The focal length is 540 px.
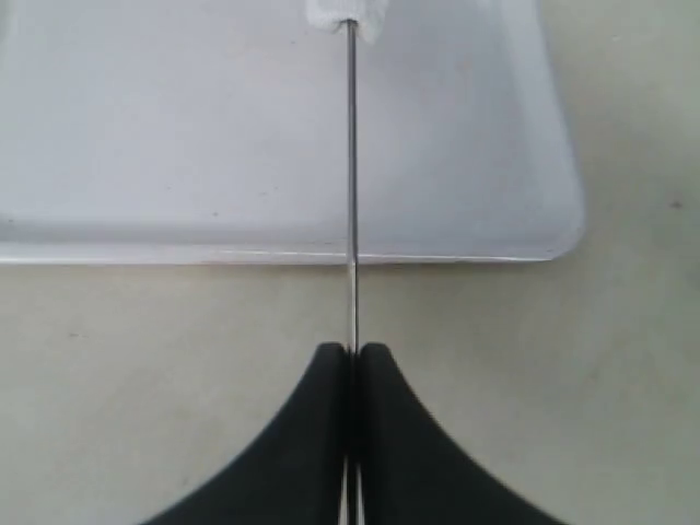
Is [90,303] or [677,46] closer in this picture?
[90,303]

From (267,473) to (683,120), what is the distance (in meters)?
0.335

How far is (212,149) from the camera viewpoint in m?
0.211

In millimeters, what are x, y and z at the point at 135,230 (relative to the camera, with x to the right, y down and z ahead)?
(-75, -3, 191)

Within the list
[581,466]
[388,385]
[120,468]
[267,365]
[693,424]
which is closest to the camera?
[388,385]

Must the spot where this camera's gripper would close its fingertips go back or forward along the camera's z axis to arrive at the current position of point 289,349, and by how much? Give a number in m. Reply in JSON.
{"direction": "forward", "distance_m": 0.076}

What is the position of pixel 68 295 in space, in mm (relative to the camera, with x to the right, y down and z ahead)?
(-92, 19, 179)

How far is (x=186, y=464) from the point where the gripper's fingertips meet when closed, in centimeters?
8.5

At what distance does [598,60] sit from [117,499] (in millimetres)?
314

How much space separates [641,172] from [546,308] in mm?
108

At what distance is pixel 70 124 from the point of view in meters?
0.197

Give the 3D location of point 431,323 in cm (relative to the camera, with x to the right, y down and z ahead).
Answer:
(3.4, 3.4, 21.8)

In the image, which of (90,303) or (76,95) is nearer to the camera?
(90,303)

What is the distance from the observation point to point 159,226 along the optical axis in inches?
7.64

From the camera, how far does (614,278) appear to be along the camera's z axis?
0.258 m

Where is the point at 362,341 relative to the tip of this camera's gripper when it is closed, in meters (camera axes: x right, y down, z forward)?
(0.004, 0.008, 0.086)

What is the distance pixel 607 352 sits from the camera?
0.793ft

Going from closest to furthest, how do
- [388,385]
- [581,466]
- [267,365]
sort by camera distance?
1. [388,385]
2. [267,365]
3. [581,466]

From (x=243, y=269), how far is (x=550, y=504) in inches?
5.82

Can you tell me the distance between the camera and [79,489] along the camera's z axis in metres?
0.162

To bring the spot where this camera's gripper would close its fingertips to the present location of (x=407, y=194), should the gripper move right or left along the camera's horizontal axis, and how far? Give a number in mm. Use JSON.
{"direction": "right", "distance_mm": 24}

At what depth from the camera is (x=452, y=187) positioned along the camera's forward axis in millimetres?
243

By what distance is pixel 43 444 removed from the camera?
0.163 m

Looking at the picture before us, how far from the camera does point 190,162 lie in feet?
0.677

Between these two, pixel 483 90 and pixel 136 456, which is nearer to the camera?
pixel 136 456

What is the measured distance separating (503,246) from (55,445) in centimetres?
18.3

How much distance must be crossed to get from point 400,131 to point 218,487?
0.199 m
